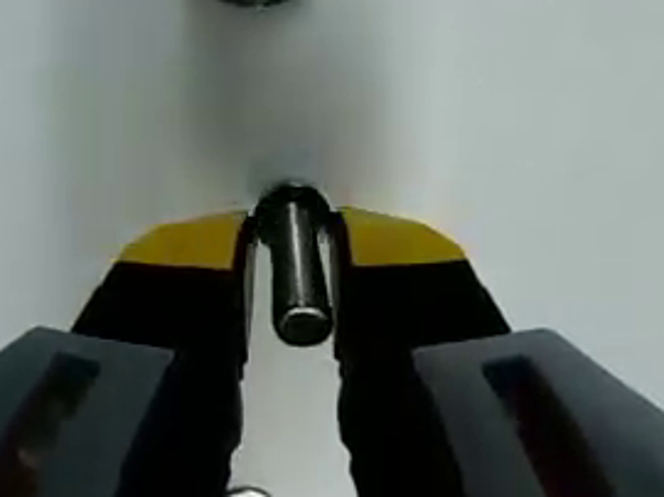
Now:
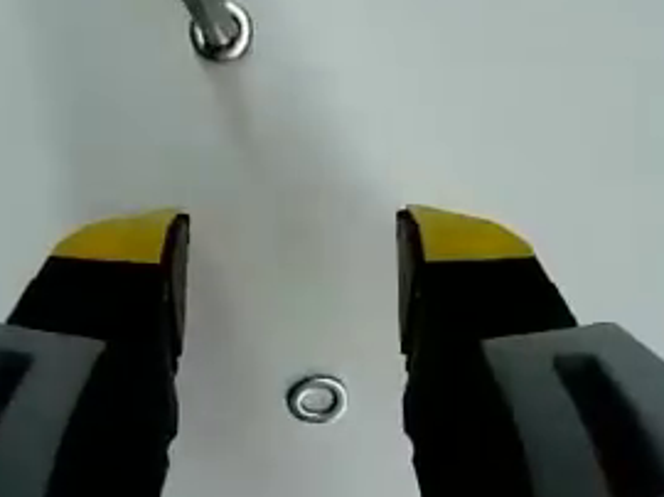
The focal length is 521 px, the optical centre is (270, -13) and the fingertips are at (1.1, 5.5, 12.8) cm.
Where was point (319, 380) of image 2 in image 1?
[248, 491]
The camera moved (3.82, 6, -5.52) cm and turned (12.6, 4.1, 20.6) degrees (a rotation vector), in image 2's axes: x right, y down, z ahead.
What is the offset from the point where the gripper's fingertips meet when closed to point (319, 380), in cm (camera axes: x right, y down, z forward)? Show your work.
In image 1: (248, 491)
Lens distortion: too large to triangulate
Estimated depth ≈ 13.3 cm
Right of the camera ≈ 1.6 cm
Down from the camera ≈ 12.8 cm
From the fingertips = (right, down, depth) - fingertips = (1.6, 12.8, 13.3) - (1.1, 5.5, 12.8) = (0.5, 7.3, 0.5) cm
Between the fingers? no
